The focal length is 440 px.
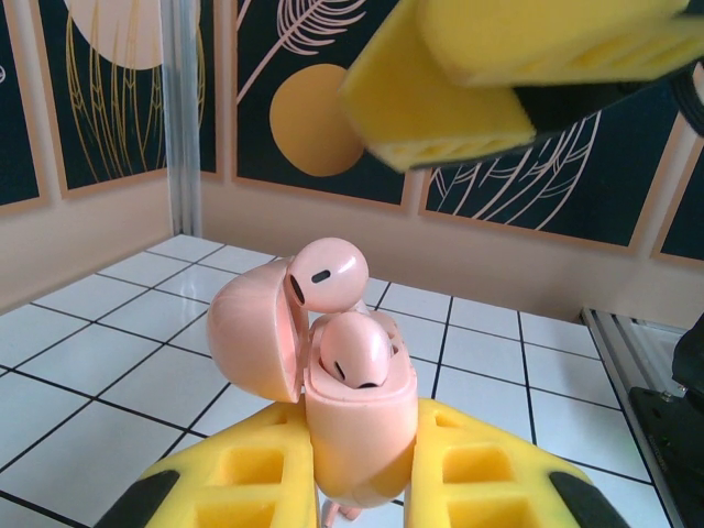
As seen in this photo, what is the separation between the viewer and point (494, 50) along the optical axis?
0.230ft

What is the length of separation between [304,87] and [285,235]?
26.1cm

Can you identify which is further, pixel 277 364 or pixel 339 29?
pixel 339 29

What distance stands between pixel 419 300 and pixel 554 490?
59.8cm

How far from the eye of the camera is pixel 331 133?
0.723 metres

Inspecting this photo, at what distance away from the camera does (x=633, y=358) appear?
1.864 feet

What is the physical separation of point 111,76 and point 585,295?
798 millimetres

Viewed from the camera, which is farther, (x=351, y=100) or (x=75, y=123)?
(x=75, y=123)

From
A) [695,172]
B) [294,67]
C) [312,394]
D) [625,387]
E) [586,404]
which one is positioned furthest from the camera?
[294,67]

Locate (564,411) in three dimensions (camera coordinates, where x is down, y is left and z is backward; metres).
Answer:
(0.154, -0.227, -0.456)

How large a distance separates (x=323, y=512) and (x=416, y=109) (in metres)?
0.310

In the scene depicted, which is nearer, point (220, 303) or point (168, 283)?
point (220, 303)

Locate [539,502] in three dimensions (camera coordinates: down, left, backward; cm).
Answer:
(3.4, -2.7, -6.2)

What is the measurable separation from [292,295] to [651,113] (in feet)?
2.229

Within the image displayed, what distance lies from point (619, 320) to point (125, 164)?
81.7 centimetres

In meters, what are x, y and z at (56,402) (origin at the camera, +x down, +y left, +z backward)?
(0.123, 0.267, -0.392)

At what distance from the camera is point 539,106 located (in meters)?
0.130

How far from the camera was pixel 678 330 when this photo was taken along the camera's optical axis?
650mm

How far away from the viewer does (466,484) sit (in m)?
0.068

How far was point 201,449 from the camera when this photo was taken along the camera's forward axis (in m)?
0.076

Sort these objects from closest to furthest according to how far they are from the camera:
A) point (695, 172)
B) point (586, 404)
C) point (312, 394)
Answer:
point (312, 394), point (586, 404), point (695, 172)

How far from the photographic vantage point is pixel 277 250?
82.5 centimetres

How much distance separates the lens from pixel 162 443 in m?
0.362
